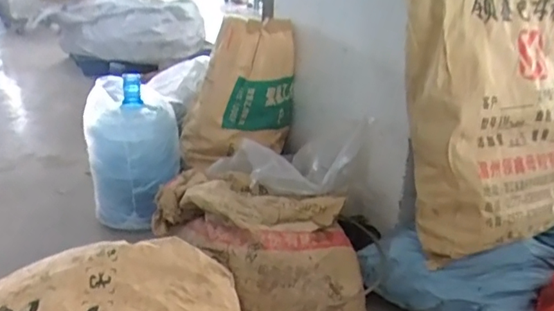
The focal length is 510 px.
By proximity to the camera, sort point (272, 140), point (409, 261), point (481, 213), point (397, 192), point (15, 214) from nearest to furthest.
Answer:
point (481, 213) → point (409, 261) → point (397, 192) → point (15, 214) → point (272, 140)

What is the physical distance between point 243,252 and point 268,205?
15.8cm

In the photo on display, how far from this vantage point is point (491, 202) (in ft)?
3.55

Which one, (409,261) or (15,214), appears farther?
(15,214)

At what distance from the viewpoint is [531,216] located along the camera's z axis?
112.3 cm

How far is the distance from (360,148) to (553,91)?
0.45 m

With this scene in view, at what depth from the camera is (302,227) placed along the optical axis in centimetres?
113.2

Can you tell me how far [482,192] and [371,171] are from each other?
11.89 inches

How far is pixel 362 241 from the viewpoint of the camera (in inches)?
51.38

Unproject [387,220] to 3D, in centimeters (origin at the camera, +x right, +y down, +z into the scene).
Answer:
(29.8, 17.5, 136.0)

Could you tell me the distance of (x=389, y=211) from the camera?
1352mm

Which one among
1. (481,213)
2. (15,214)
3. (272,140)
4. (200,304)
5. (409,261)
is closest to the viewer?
(200,304)

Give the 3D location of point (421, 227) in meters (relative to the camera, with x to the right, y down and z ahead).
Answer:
(0.336, 0.166, 1.174)

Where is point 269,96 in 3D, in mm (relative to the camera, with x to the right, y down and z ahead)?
(-22, -179, 1539)

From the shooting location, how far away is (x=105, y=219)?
1565 millimetres

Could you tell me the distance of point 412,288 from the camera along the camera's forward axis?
3.839 feet

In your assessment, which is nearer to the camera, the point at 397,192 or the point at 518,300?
the point at 518,300

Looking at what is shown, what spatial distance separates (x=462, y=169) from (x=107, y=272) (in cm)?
74.7

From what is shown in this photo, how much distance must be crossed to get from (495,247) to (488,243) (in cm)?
2.2

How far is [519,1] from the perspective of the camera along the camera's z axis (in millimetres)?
998

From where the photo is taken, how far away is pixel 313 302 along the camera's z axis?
3.479 ft

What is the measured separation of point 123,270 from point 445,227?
2.243 ft

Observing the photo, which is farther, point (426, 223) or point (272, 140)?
point (272, 140)
